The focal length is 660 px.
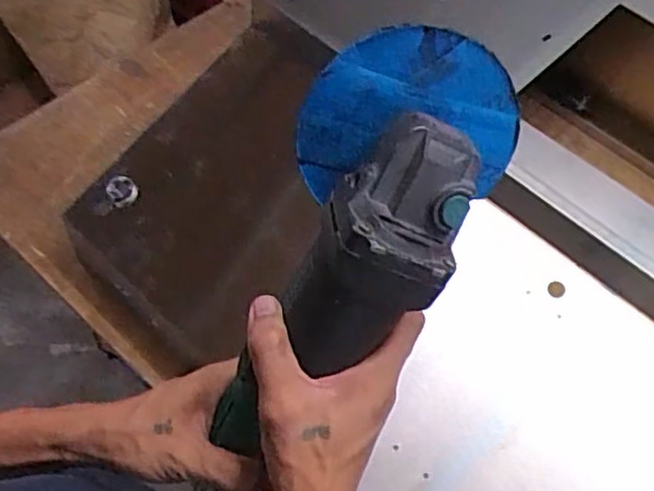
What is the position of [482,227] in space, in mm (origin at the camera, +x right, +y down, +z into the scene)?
(172, -20, 737)

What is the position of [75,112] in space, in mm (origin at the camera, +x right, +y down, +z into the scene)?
(-391, -207, 1031)

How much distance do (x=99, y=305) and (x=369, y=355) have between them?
566mm

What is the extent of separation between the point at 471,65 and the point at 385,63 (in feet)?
0.156

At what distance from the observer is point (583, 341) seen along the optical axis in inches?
27.01

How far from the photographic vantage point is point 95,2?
157.3cm

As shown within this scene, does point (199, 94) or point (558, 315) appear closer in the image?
point (558, 315)

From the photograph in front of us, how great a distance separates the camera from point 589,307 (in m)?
0.693

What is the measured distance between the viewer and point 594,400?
66.6cm

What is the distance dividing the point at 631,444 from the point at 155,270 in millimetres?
540

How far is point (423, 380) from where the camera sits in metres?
0.696

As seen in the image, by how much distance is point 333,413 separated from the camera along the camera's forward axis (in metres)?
0.374

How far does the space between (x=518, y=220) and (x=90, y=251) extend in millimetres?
516

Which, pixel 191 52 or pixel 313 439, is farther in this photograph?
pixel 191 52

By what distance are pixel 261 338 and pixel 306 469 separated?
0.252ft

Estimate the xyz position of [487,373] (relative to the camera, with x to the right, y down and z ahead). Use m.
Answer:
(0.167, 0.133, 0.691)

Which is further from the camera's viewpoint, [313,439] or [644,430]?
[644,430]

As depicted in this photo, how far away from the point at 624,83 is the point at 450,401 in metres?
0.665

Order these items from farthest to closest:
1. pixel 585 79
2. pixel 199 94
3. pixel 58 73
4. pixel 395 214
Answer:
pixel 58 73
pixel 585 79
pixel 199 94
pixel 395 214

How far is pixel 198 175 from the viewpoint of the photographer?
2.716 feet

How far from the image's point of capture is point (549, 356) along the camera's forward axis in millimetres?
690

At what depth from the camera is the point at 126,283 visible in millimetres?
793

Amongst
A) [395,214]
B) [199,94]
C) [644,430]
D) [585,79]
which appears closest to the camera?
[395,214]
